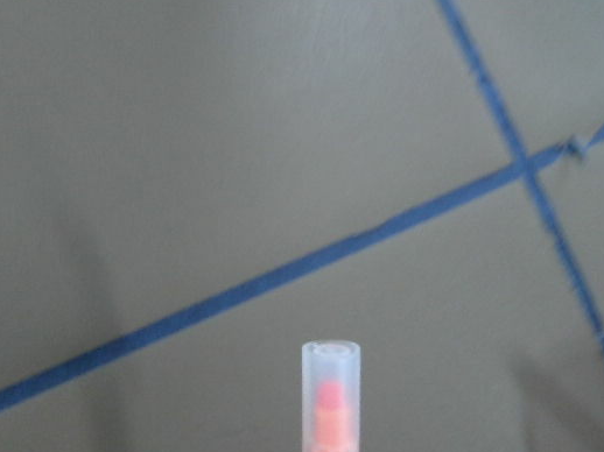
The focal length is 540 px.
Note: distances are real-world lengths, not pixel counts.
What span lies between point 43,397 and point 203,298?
9.3cm

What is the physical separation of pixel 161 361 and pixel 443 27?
0.25 m

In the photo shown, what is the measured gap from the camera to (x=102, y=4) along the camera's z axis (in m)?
0.30

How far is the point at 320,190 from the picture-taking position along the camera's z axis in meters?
0.30

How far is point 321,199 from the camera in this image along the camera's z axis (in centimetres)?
30.3

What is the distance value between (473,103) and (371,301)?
0.13 metres

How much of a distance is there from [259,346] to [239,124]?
123 millimetres

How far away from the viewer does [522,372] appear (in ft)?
0.99

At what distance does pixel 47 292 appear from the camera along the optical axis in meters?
0.28

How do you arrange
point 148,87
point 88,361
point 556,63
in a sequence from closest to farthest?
point 88,361
point 148,87
point 556,63

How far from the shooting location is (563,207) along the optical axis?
0.32 metres

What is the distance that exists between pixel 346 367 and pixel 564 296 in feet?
0.68

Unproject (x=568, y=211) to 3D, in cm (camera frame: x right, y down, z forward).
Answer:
(15.6, -0.9, 31.9)

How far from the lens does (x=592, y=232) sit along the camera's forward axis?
319mm

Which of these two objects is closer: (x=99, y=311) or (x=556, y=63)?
(x=99, y=311)

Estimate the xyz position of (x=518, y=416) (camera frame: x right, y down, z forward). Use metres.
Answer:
(0.118, 0.104, 0.298)

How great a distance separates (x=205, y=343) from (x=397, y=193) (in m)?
0.13

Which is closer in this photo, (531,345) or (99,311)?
(99,311)

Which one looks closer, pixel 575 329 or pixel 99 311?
pixel 99 311

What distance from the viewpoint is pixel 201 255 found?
0.29 meters

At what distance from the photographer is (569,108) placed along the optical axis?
1.080 ft

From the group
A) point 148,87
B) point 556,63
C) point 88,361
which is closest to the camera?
point 88,361

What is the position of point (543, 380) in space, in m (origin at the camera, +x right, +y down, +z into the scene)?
(0.134, 0.086, 0.303)
